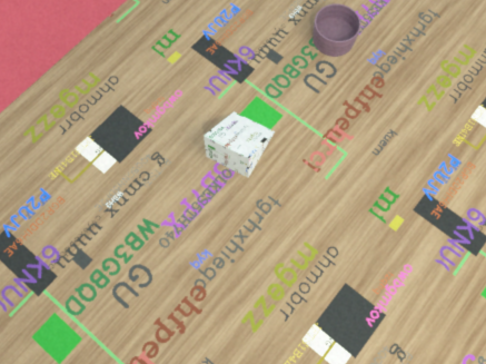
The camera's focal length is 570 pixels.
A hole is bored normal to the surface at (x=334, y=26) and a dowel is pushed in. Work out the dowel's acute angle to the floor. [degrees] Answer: Around 90°.
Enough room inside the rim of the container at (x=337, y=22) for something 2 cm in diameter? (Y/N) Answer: Y.
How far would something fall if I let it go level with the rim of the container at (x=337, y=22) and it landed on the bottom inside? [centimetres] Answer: Around 2 cm.
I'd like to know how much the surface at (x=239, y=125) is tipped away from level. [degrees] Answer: Around 41°.
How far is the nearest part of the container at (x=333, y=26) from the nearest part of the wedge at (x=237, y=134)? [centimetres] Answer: Around 9 cm.
